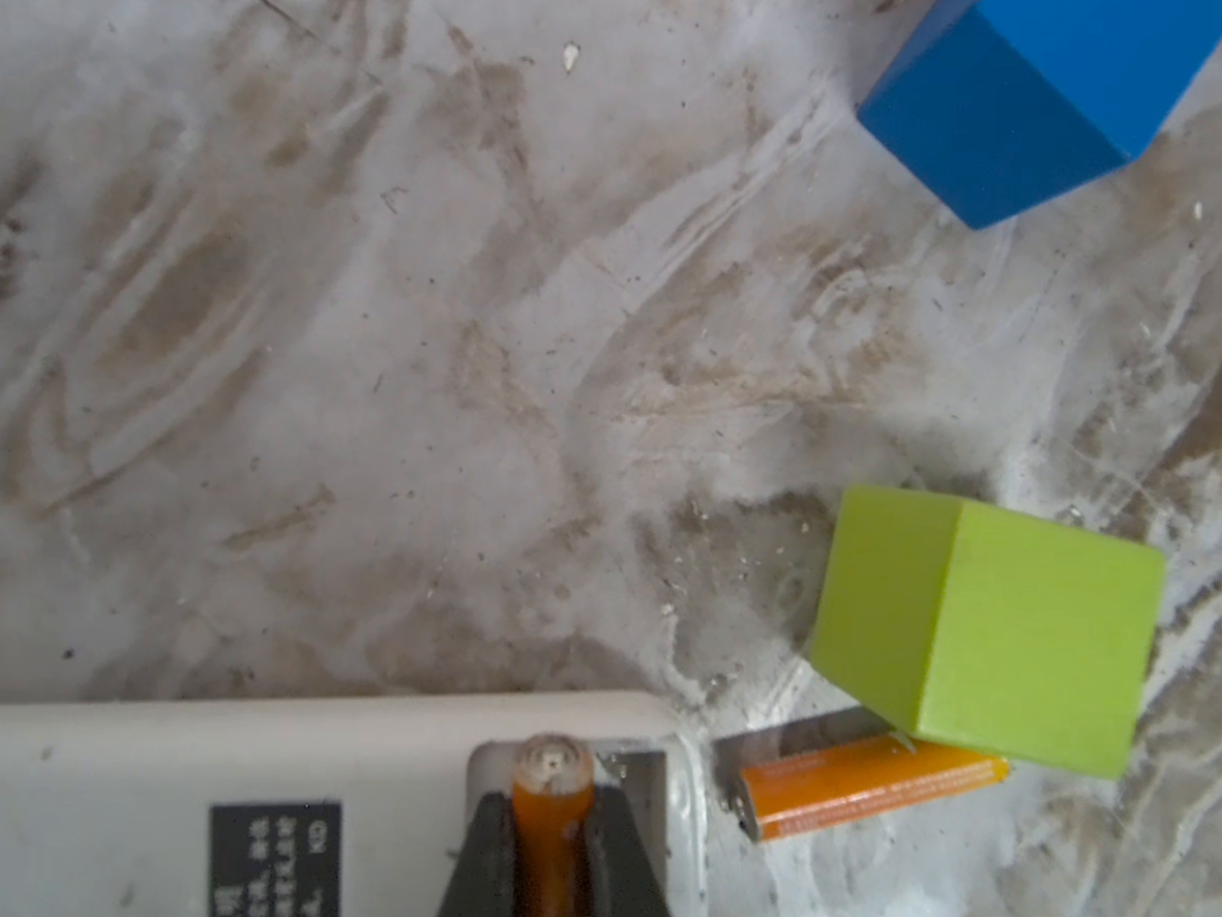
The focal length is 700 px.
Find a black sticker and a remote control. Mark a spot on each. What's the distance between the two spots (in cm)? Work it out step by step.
Black sticker: pixel (274, 906), depth: about 9.3 cm
Remote control: pixel (49, 861), depth: about 9.1 cm
Offset in the image plane: about 3.0 cm
Depth offset = 9.3 - 9.1 = 0.2 cm
Distance = sqrt(offset in the image plane^2 + depth offset^2) = sqrt(3.0^2 + 0.2^2) = 3.0 cm
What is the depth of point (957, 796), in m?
0.121
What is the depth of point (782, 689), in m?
0.118
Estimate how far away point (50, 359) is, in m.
0.109
